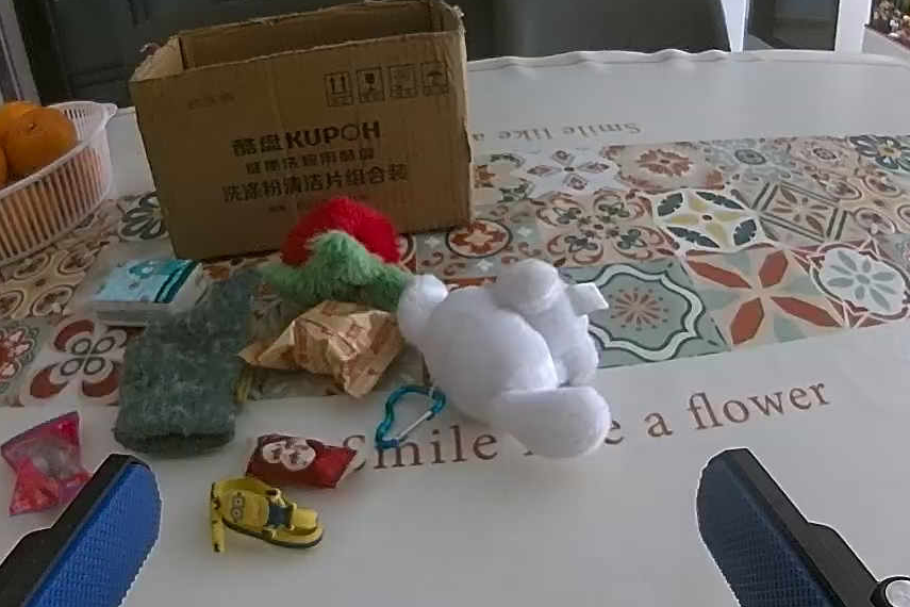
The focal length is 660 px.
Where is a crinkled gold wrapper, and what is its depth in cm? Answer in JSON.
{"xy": [335, 343], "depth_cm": 35.5}
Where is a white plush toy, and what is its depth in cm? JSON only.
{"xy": [512, 356], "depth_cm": 31.2}
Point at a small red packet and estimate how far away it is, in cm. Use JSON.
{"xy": [298, 458], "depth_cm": 30.4}
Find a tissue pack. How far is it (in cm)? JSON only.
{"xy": [149, 284], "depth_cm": 42.4}
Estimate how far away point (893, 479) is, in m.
0.266
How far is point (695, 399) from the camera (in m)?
0.335
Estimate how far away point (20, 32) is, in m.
1.600
